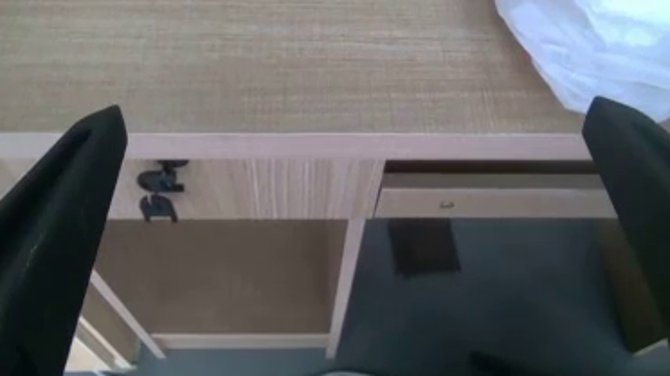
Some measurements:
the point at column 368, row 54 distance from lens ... 37.5 cm.
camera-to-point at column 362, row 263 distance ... 105.1 cm.
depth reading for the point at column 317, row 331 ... 86.8 cm.
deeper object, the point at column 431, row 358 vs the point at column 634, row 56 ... The point at column 431, row 358.
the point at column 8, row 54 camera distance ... 35.5 cm.
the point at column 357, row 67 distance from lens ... 36.9 cm.
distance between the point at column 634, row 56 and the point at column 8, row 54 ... 36.5 cm.
